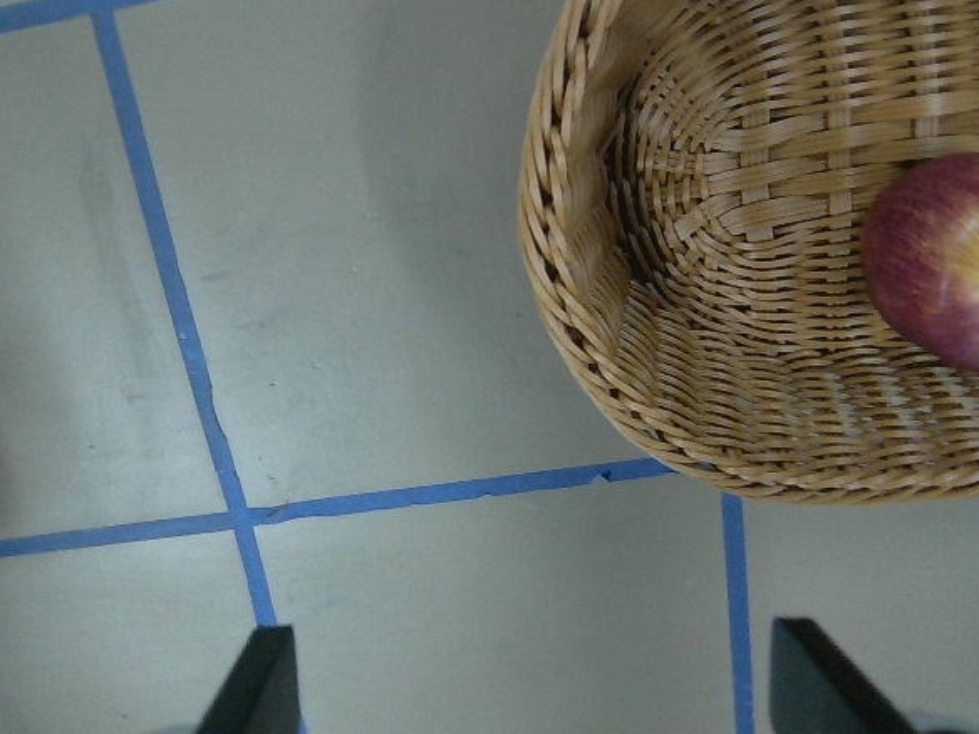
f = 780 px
[request] With 280 mm more along my pointing direction, would I still be short of the red apple located at [934, 225]? Reply YES or NO.
[reply] NO.
[request] Relative to the claw's center line in the wrist camera, how far up or down is the red apple located at [934, 225], in mm?
[reply] 91 up
[request] Identify whether the red apple located at [934, 225] is left or right of the gripper in the image.
[reply] right
